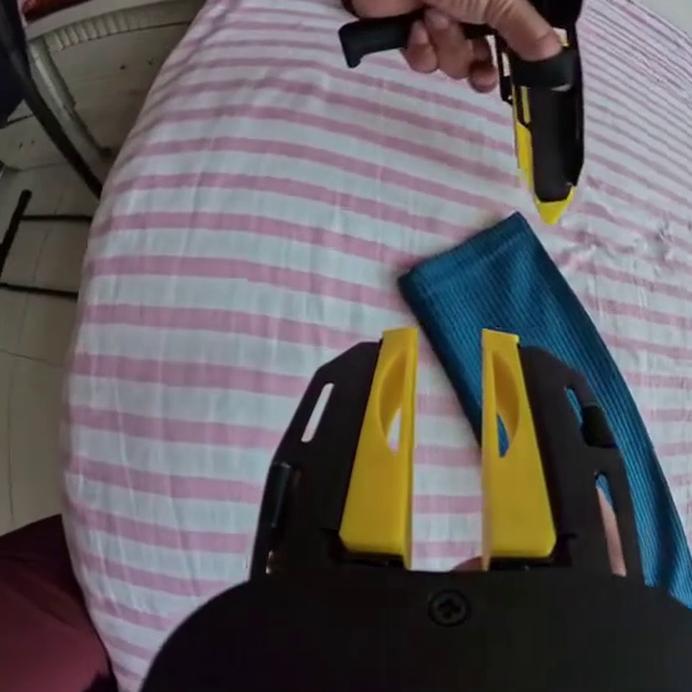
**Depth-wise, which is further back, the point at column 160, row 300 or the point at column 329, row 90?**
the point at column 329, row 90

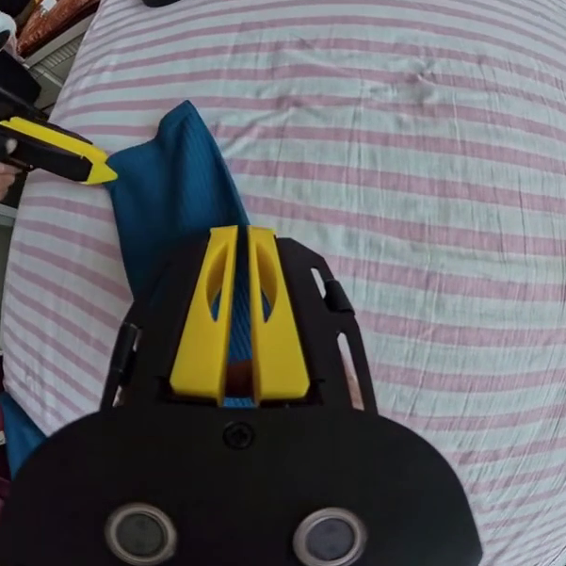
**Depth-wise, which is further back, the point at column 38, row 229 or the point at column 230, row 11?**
the point at column 38, row 229

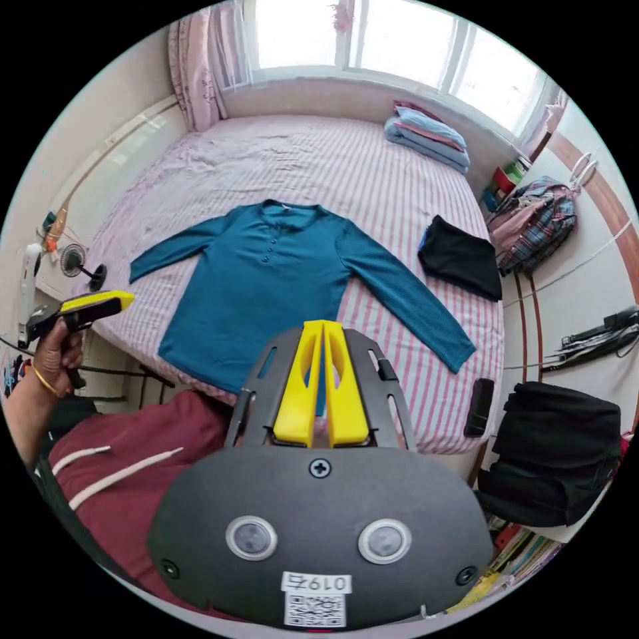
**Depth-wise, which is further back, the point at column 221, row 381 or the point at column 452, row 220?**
the point at column 452, row 220

